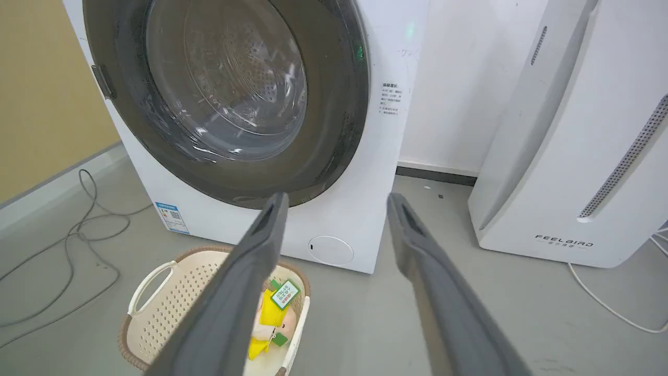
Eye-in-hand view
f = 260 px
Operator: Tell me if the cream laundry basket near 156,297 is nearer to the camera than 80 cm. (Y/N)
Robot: Y.
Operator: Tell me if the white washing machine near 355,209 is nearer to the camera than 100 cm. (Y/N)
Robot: Y.
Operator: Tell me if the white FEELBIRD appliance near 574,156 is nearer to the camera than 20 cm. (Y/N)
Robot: N.
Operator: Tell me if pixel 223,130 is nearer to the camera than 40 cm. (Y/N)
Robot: N.
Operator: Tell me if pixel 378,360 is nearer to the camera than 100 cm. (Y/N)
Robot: Y.
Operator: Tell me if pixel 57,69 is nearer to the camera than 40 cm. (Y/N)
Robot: N.
